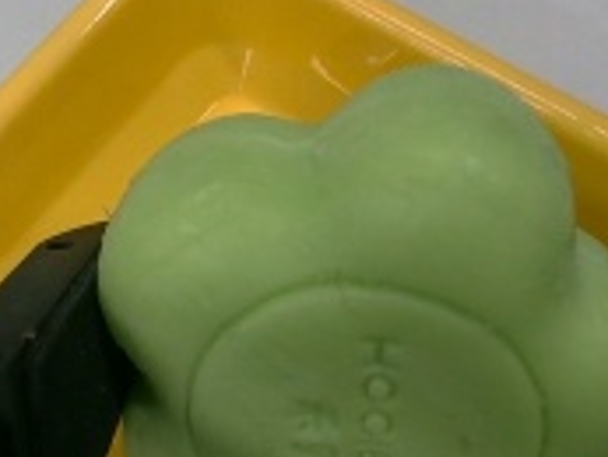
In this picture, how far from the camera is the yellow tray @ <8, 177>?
5.0 inches
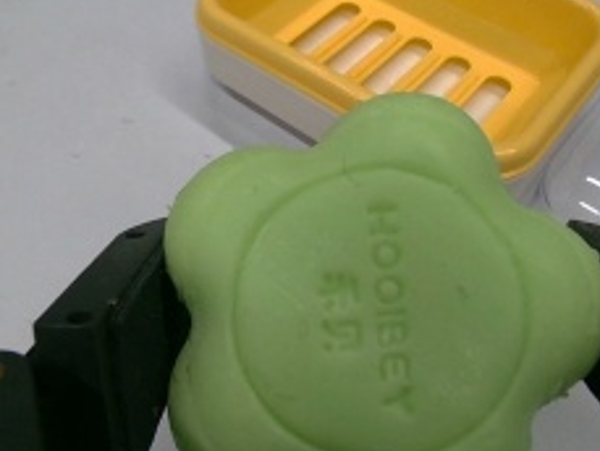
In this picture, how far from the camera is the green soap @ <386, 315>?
2.6 inches
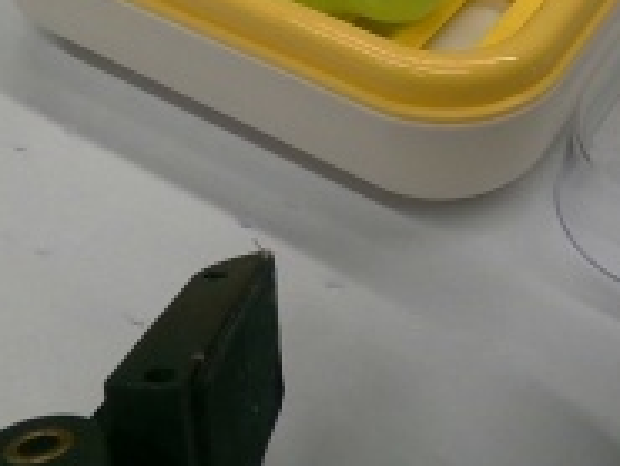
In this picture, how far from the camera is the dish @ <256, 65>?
5.2 inches
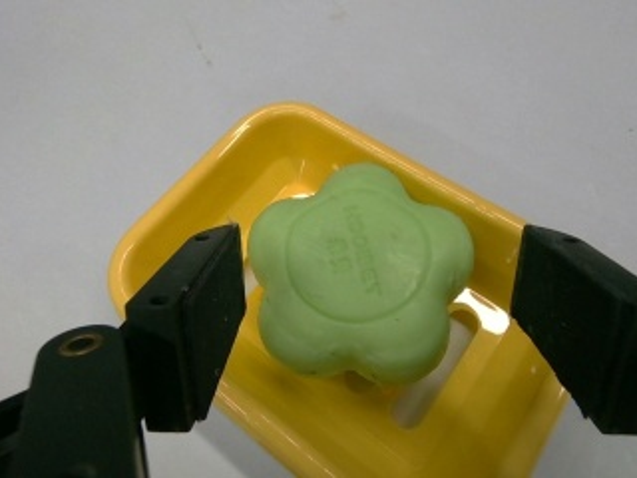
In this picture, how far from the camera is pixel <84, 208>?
7.5 inches
